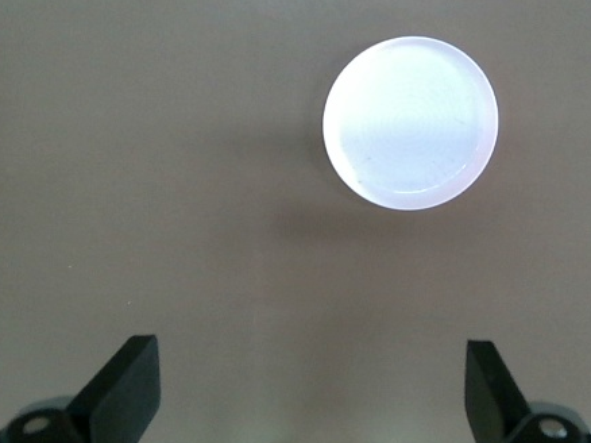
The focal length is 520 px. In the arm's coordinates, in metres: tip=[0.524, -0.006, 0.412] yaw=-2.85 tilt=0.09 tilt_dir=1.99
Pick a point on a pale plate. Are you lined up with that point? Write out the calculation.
Pale plate: at (410, 122)
Spot straight below the gripper: (333, 140)
Error right in the image ≈ 0.083 m
Error up in the image ≈ 0.017 m
Image right, in the arm's axes = (cos(yaw), sin(yaw)) = (cos(-2.85), sin(-2.85)) = (-0.958, -0.287)
Image up, in the arm's axes = (-sin(yaw), cos(yaw)) = (0.287, -0.958)
Move = error right × image right + error up × image up = 0.083 × (-0.958, -0.287) + 0.017 × (0.287, -0.958) = (-0.075, -0.040) m
Goal = tip + move = (0.524, -0.006) + (-0.075, -0.040) = (0.449, -0.046) m
Distance to move = √((-0.075)² + (-0.040)²) = 0.085 m
Lined up (within 0.02 m)? 0.085 ≥ 0.02, so no
